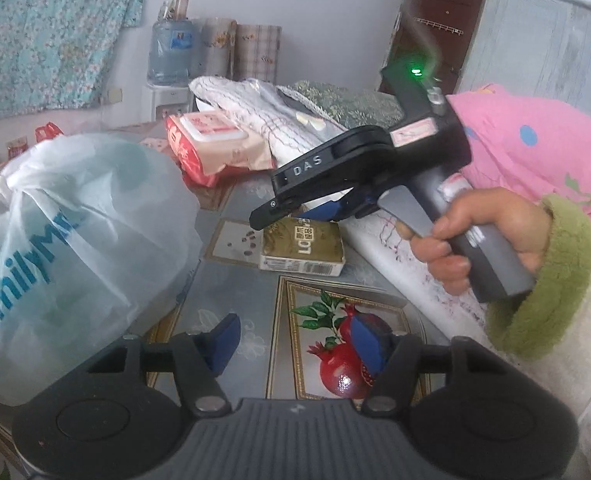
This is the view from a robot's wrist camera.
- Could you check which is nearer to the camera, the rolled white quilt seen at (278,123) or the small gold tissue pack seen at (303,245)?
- The small gold tissue pack.
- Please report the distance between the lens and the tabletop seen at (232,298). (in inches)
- Approximately 8.9 inches.
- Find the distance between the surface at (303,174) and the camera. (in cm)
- Approximately 19.1 centimetres.
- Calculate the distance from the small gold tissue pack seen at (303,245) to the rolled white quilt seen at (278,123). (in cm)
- Approximately 23.1 centimetres.
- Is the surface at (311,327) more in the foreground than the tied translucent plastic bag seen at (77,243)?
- No.
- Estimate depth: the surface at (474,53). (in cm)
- Approximately 177.9 centimetres.
